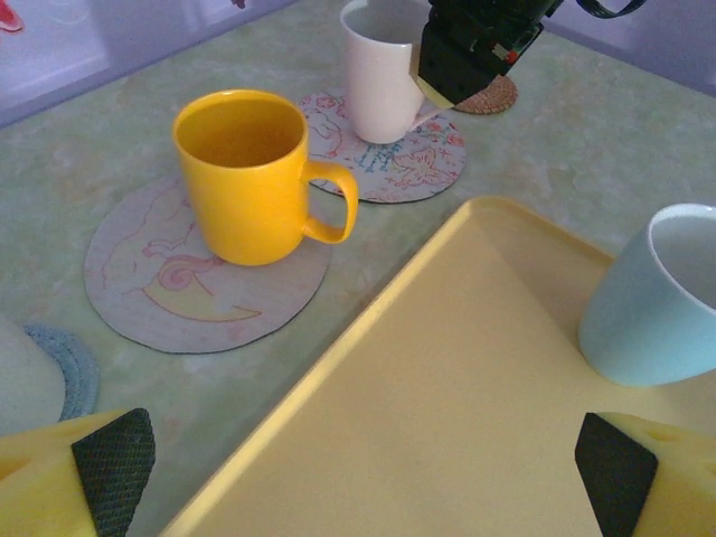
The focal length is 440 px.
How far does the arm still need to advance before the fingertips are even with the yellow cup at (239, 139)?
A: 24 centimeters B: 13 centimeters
A
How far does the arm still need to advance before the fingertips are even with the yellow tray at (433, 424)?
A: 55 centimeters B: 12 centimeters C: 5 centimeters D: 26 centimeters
B
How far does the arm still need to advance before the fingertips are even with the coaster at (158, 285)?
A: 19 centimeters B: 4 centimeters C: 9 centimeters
A
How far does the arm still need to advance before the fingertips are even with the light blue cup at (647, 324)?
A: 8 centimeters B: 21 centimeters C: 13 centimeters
C
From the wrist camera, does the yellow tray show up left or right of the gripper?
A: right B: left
A
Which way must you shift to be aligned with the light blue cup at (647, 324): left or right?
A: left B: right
B
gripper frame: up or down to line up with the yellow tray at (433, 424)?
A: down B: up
A
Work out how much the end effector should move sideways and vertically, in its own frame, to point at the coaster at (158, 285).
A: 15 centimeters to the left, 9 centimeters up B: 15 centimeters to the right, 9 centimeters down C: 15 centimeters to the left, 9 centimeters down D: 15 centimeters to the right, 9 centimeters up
C
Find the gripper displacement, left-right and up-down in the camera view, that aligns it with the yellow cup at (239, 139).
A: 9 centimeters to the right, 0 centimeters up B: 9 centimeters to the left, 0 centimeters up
B
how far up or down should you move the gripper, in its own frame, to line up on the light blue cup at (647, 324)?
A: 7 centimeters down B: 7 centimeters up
A
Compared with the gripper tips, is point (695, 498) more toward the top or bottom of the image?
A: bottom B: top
A
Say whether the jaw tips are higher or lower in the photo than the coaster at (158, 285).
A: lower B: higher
A
